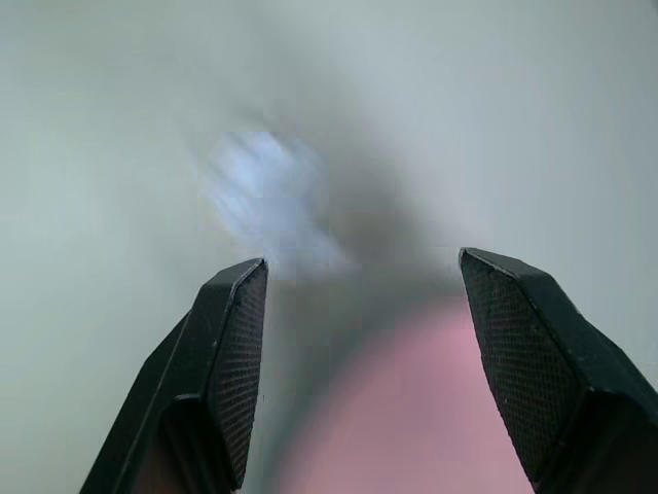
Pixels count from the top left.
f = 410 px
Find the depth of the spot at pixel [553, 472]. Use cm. I'd say 6.4 centimetres.
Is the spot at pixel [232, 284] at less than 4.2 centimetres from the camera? no
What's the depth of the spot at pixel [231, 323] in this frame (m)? Somewhere near 0.069 metres.
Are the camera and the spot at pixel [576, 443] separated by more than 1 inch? yes
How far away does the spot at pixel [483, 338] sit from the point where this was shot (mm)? The spot at pixel [483, 338] sits about 90 millimetres away.
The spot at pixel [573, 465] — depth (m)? I'd say 0.062 metres.
